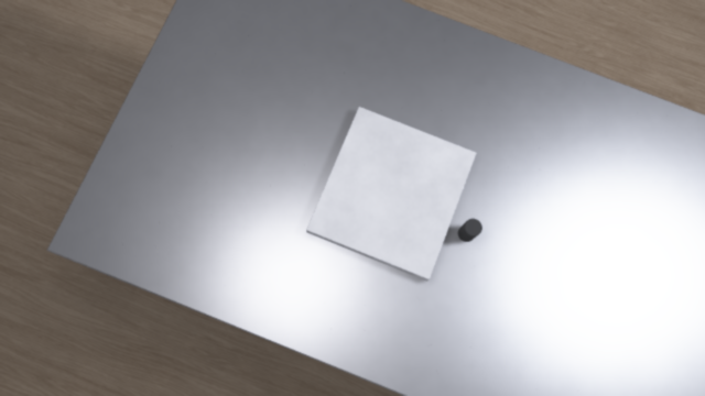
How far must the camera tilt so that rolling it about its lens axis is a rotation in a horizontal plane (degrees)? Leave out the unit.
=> 14
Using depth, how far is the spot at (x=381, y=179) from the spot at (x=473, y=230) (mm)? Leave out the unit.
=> 163
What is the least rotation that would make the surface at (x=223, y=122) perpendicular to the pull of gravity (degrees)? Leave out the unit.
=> 0
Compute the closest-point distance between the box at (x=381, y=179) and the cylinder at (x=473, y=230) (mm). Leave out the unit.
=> 18
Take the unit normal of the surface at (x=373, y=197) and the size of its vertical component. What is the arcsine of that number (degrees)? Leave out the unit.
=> 90
